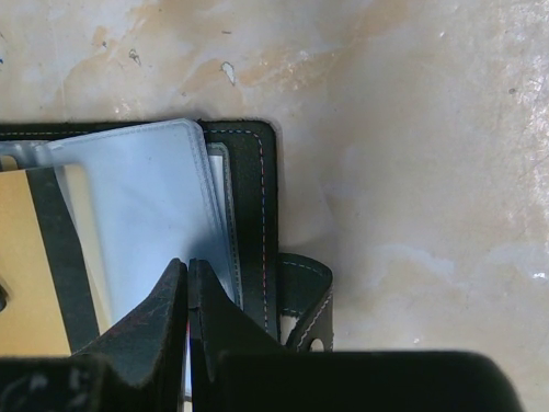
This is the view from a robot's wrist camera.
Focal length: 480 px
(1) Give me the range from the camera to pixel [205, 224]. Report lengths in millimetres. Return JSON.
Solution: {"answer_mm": 144}
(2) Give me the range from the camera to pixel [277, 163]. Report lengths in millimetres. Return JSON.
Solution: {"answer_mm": 139}
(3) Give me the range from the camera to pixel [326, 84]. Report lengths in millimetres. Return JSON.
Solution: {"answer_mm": 129}
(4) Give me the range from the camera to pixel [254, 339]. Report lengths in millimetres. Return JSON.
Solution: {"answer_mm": 85}
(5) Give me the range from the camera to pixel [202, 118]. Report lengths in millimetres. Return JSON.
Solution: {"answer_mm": 140}
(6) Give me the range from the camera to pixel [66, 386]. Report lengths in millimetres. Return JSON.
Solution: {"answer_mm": 31}
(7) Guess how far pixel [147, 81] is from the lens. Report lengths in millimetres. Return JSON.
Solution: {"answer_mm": 140}
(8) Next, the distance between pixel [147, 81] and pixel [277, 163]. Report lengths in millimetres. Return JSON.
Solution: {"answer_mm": 47}
